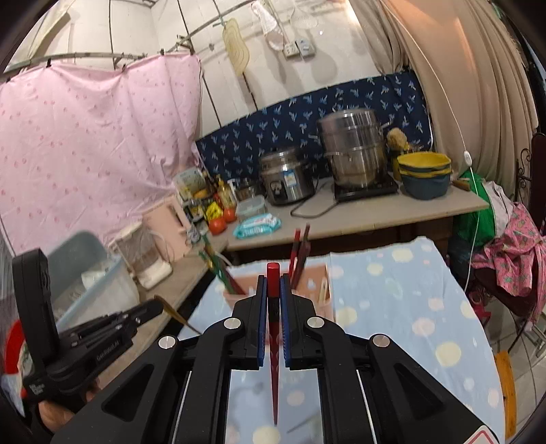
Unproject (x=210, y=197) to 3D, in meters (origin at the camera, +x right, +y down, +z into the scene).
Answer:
(-0.367, -0.188, 1.177)

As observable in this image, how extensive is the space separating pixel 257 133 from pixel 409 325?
1.202 meters

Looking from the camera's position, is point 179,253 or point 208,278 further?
point 179,253

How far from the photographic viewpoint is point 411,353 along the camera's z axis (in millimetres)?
266

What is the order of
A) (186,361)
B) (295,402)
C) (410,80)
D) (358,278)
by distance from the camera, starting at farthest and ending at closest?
(410,80)
(358,278)
(295,402)
(186,361)

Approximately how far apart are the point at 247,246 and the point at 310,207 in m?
0.332

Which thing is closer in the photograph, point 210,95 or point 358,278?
point 358,278

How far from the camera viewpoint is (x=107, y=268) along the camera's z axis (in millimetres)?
606

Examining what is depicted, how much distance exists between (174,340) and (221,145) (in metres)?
1.379

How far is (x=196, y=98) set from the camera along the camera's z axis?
1167mm

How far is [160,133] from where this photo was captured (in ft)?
3.301

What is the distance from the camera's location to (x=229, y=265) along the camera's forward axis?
751 millimetres

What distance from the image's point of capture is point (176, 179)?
1.179 m

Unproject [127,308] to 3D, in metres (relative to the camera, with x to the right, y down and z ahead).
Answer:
(-0.437, 0.235, 0.486)

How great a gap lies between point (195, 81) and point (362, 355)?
5.186 feet

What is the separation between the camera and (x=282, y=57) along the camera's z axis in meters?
0.985

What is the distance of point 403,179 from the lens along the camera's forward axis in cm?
71.2
